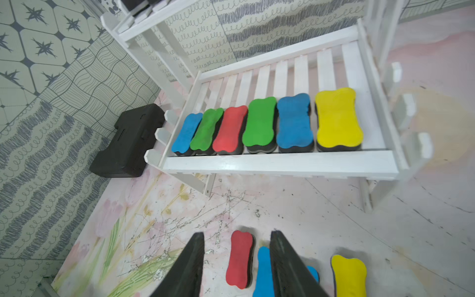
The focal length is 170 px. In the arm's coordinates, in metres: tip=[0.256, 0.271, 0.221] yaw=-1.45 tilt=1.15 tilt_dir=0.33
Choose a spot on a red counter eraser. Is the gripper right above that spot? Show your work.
Red counter eraser: at (240, 260)
Where the gripper would land: (293, 265)
Offset right in the picture ~ -0.077 m
Offset up in the picture ~ 0.006 m
Picture right, in the arm's axes = (cos(yaw), sin(yaw)) = (cos(-1.45), sin(-1.45)) = (0.121, -0.993)
Picture up, in the arm's axes = (-sin(yaw), cos(yaw)) = (0.993, 0.121)
Move = offset right * picture right + offset up * picture up = -0.077 * (0.121, -0.993) + 0.006 * (0.993, 0.121) = (-0.003, 0.077) m
Target = tip + move = (0.256, 0.271) + (-0.003, 0.077) = (0.253, 0.348) m
Length of the move = sqrt((-0.003)**2 + 0.077**2) = 0.077 m
Lined up (within 0.02 m)? 0.077 >= 0.02, so no
